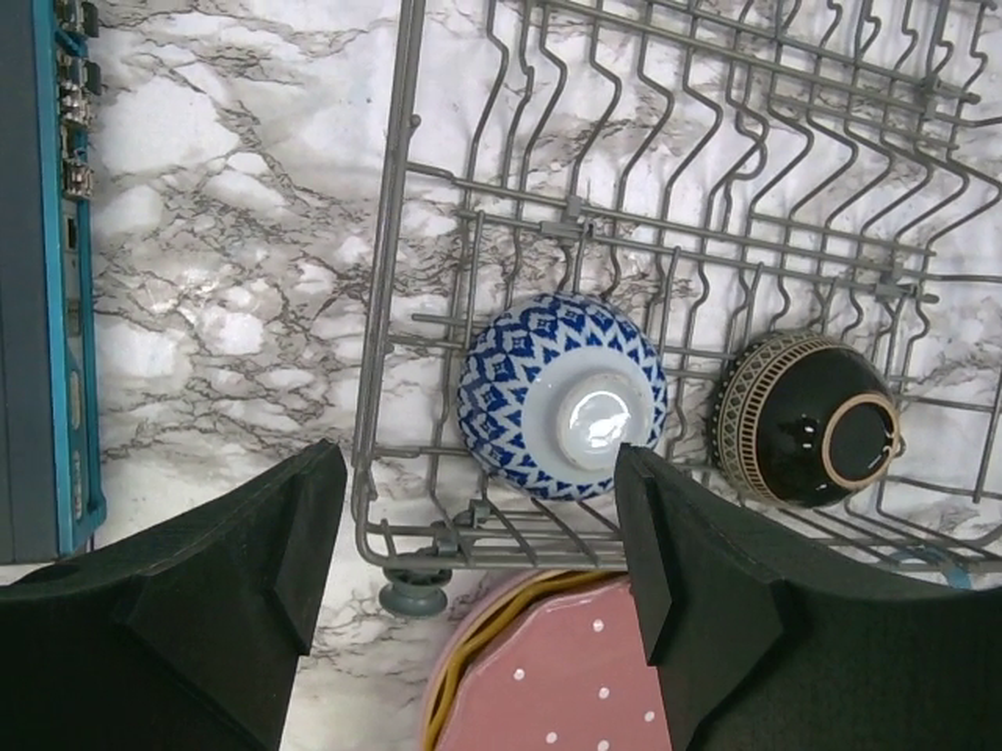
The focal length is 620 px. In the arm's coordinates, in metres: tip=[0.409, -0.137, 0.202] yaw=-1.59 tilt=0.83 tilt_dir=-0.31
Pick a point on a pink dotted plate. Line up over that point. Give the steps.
Pink dotted plate: at (565, 681)
Spot straight below the gripper: (390, 388)
Offset right in the picture ≈ 0.085 m
Offset up in the picture ≈ -0.154 m
Picture right, in the arm's axes = (cos(yaw), sin(yaw)) = (cos(-1.59), sin(-1.59)) = (-0.019, -1.000)
Picture up, in the arm's axes = (-sin(yaw), cos(yaw)) = (1.000, -0.019)
Move = offset right × picture right + offset up × picture up = 0.085 × (-0.019, -1.000) + (-0.154) × (1.000, -0.019) = (-0.156, -0.082) m
Goal = tip + move = (0.409, -0.137) + (-0.156, -0.082) = (0.253, -0.219) m
Length of the move = √((-0.156)² + (-0.082)²) = 0.176 m
Lined up to begin with (within 0.02 m)? 0.176 ≥ 0.02, so no
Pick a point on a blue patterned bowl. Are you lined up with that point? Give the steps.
Blue patterned bowl: at (561, 379)
Spot straight below the gripper: (390, 388)
Offset right in the picture ≈ 0.074 m
Offset up in the picture ≈ 0.008 m
Picture right, in the arm's axes = (cos(yaw), sin(yaw)) = (cos(-1.59), sin(-1.59)) = (-0.019, -1.000)
Picture up, in the arm's axes = (-sin(yaw), cos(yaw)) = (1.000, -0.019)
Move = offset right × picture right + offset up × picture up = 0.074 × (-0.019, -1.000) + 0.008 × (1.000, -0.019) = (0.007, -0.074) m
Goal = tip + move = (0.409, -0.137) + (0.007, -0.074) = (0.416, -0.211) m
Length of the move = √(0.007² + (-0.074)²) = 0.074 m
Lined up (within 0.02 m)? 0.074 ≥ 0.02, so no
